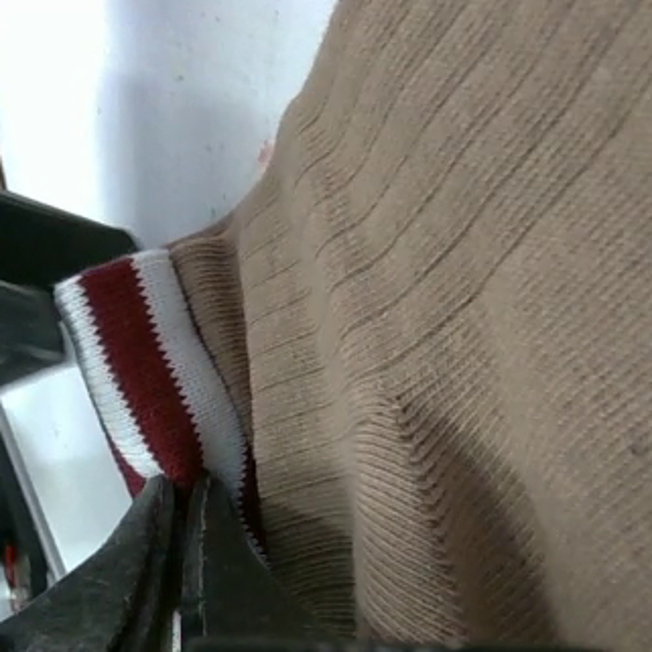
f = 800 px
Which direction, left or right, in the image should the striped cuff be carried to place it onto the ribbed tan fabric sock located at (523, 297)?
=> right
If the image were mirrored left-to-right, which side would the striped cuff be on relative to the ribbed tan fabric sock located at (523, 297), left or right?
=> right
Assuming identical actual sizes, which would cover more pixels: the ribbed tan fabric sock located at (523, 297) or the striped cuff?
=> the ribbed tan fabric sock
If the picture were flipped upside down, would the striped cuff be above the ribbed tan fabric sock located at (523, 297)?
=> yes
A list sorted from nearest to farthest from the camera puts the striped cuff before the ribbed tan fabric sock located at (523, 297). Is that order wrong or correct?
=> wrong
